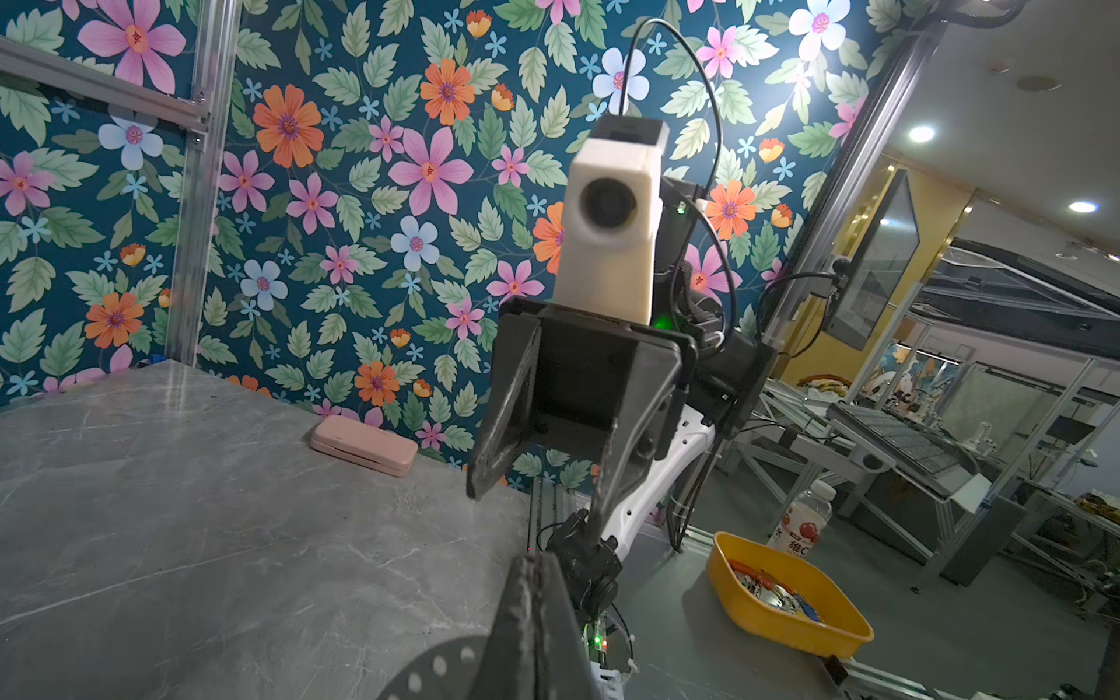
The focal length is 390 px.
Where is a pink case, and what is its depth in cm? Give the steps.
Location: (344, 438)
Edges: (315, 428), (413, 461)
Size in the image = √((413 - 315)² + (461 - 428)²) = 103 px
True size ≈ 16.5 cm
Depth = focal length × true size / size in the image = 390 × 16.5 / 103 = 62.5 cm
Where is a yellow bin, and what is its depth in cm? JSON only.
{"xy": [837, 635], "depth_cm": 61.0}
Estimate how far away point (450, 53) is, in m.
0.622
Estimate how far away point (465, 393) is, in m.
0.780
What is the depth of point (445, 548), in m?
0.566
